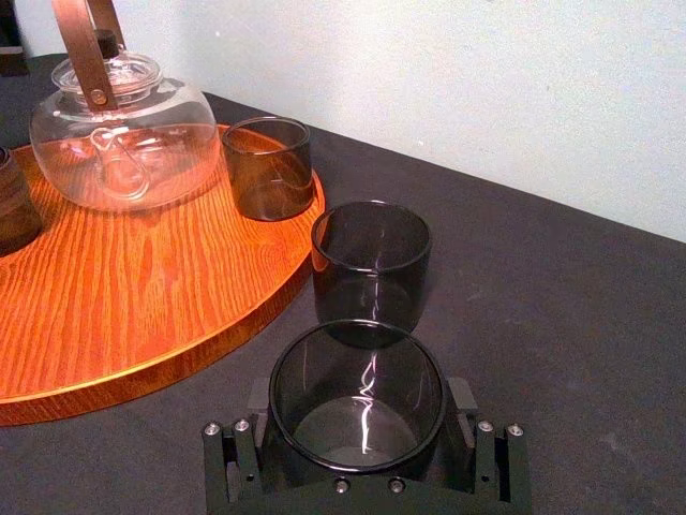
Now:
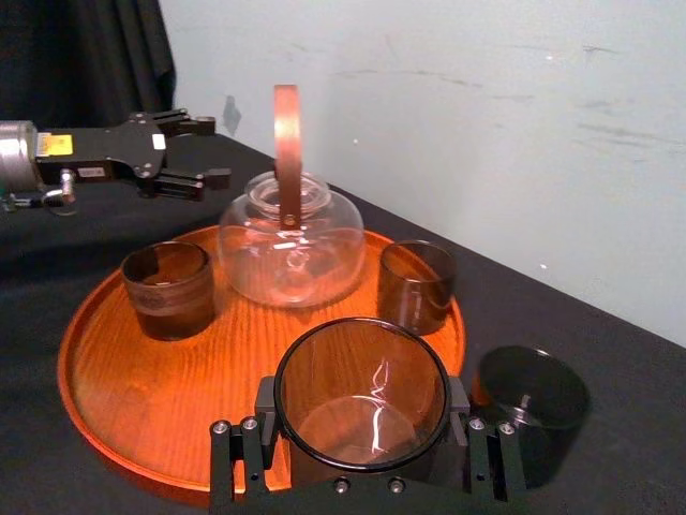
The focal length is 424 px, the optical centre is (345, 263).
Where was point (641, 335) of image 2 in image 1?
[513, 195]
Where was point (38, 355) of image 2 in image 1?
out of view
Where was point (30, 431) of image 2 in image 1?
out of view
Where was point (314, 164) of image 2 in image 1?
[180, 70]
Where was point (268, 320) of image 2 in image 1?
[107, 227]
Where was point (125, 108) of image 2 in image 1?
out of view
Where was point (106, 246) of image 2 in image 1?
out of view
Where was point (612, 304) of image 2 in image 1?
[487, 170]
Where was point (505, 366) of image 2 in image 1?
[355, 228]
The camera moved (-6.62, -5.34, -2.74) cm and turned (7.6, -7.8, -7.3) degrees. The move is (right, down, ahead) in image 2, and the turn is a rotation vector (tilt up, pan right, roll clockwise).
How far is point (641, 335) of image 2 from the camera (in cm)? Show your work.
Same point in image 1: (513, 195)
Lens distortion: small
With the camera's turn undone = (513, 195) rotated by (-7.6, 7.8, 7.3) degrees = (586, 276)
Disparity in y = 276 - 335 = -59 px
Pixels from centre = 276 - 263 = 13 px
Depth = (focal length * move down - pixels from centre * move ahead) / disparity = (424 * (-5.34) - 13 * (-2.74)) / (-59) = (-2264.16 - (-35.62)) / (-59) = -2228.54 / (-59) = 37.8 cm
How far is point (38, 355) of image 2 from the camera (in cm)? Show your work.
Same point in image 1: out of view, so can't triangulate
Estimated depth ≈ 33.6 cm
